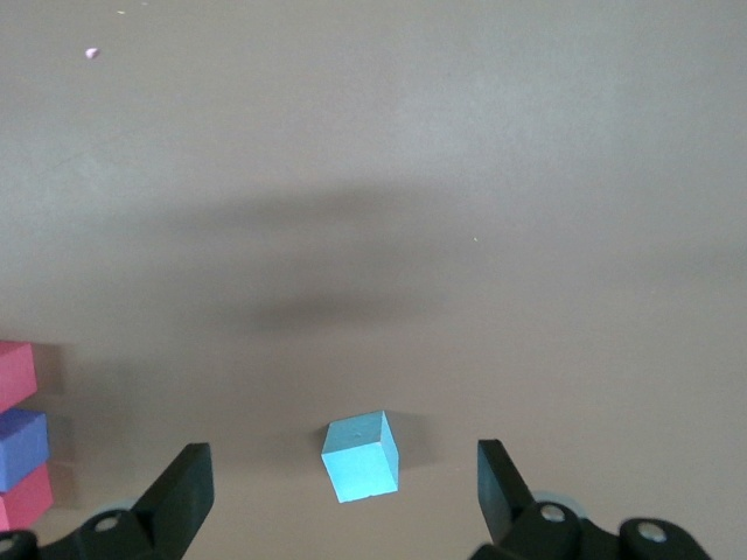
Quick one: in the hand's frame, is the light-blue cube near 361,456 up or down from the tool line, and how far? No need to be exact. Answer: Down 14 centimeters
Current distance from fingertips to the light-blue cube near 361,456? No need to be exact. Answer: Approx. 29 centimeters
